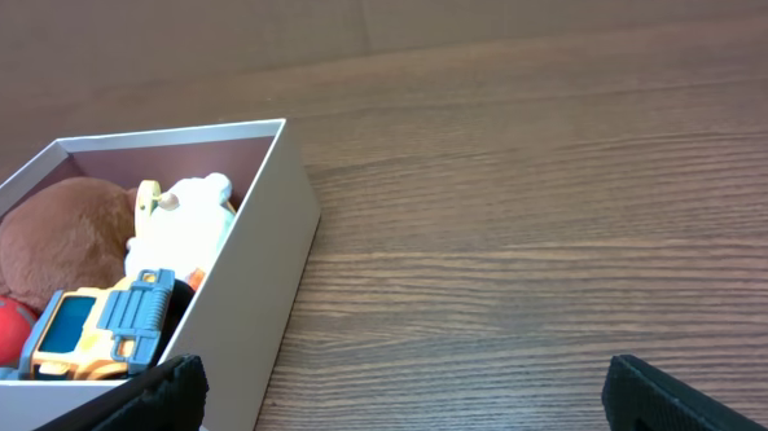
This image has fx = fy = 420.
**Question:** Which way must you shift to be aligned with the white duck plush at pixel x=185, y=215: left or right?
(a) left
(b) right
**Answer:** a

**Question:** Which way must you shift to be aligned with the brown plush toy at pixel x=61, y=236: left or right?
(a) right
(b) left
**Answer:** b

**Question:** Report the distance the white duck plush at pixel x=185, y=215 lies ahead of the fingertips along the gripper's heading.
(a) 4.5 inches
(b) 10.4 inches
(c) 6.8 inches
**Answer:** c

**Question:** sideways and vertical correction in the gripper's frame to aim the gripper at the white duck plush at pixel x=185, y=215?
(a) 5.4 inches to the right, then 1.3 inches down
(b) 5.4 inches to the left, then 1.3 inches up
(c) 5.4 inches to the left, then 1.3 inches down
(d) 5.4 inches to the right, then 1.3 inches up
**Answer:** c

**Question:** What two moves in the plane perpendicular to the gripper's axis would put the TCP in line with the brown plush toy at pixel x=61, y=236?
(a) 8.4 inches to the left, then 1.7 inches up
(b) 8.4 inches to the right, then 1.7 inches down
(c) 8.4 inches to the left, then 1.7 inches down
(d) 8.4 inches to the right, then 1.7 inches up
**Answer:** c

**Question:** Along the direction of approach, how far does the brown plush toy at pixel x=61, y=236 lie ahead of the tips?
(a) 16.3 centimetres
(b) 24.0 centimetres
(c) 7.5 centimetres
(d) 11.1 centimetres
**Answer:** a

